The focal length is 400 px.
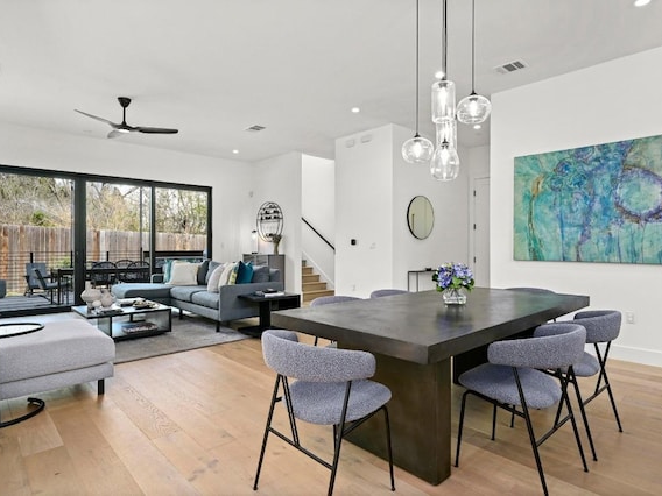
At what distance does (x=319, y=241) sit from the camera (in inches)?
376

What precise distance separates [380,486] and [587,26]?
3.83 meters

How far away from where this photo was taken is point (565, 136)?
425 centimetres

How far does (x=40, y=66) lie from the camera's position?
4303 mm

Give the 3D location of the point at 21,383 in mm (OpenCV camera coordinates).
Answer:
(-2064, 907, 2770)

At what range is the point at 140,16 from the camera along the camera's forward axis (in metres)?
3.33

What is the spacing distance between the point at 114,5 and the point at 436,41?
2668 millimetres

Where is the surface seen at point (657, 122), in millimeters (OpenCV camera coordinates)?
(3064, -1175, 3689)

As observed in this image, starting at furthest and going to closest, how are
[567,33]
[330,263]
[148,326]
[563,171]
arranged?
[330,263]
[148,326]
[563,171]
[567,33]

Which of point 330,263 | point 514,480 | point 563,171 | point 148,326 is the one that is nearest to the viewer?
point 514,480

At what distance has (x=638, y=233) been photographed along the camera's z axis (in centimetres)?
376

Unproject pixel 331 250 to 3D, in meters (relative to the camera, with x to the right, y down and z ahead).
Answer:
(0.02, 0.07, 9.59)

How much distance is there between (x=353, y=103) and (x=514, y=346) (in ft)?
13.9

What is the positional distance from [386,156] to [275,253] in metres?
3.27

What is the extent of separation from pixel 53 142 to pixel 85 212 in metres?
1.23

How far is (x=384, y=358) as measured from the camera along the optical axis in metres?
2.20

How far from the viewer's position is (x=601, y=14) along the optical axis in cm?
316

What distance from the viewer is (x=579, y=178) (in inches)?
162

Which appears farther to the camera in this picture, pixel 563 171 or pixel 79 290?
pixel 79 290

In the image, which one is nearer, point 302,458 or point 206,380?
point 302,458

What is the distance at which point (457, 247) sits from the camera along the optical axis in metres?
7.29

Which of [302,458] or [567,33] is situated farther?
[567,33]

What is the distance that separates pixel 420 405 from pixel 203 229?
7577 mm
